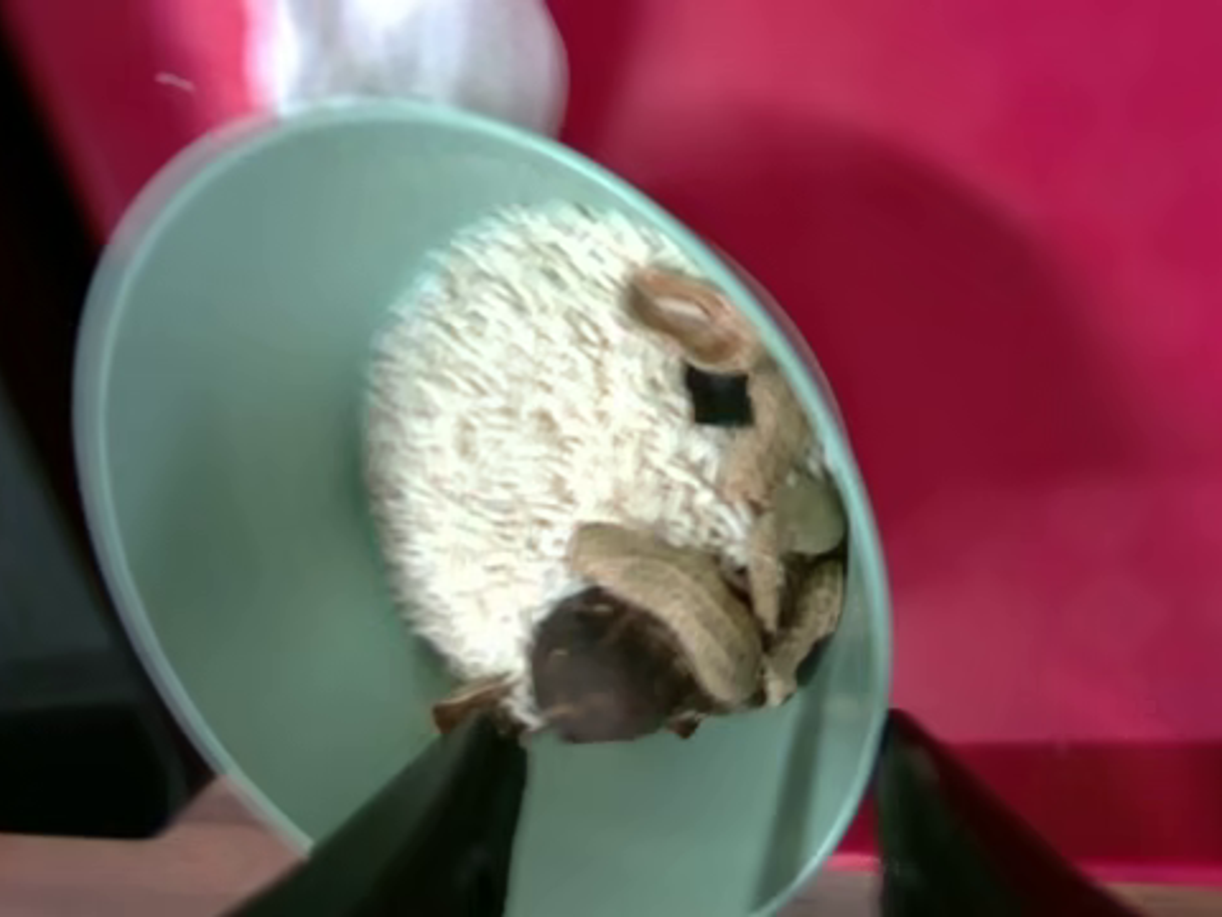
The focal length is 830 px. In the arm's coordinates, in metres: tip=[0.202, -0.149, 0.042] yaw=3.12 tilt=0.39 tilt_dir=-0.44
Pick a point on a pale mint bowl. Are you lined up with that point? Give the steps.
Pale mint bowl: pixel (278, 233)
Going straight down, the gripper lands at: (761, 634)
Error right in the image ≈ -0.069 m
Error up in the image ≈ 0.056 m
Image right, in the arm's axes = (cos(yaw), sin(yaw)) = (cos(3.12), sin(3.12)) = (-1.000, 0.022)
Image up, in the arm's axes = (-sin(yaw), cos(yaw)) = (-0.022, -1.000)
Move = error right × image right + error up × image up = -0.069 × (-1.000, 0.022) + 0.056 × (-0.022, -1.000) = (0.068, -0.058) m
New position = tip + move = (0.202, -0.149) + (0.068, -0.058) = (0.270, -0.207) m
Length of the move = √(0.068² + (-0.058)²) = 0.089 m
Lined up (within 0.02 m)? 0.089 ≥ 0.02, so no
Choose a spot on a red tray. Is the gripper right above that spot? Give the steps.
Red tray: pixel (1111, 220)
Going straight down, the gripper lands at: (761, 634)
Error right in the image ≈ 0.041 m
Error up in the image ≈ 0.059 m
Image right, in the arm's axes = (cos(yaw), sin(yaw)) = (cos(3.12), sin(3.12)) = (-1.000, 0.022)
Image up, in the arm's axes = (-sin(yaw), cos(yaw)) = (-0.022, -1.000)
Move = error right × image right + error up × image up = 0.041 × (-1.000, 0.022) + 0.059 × (-0.022, -1.000) = (-0.042, -0.058) m
New position = tip + move = (0.202, -0.149) + (-0.042, -0.058) = (0.160, -0.207) m
Length of the move = √((-0.042)² + (-0.058)²) = 0.072 m
Lined up (within 0.02 m)? 0.072 ≥ 0.02, so no
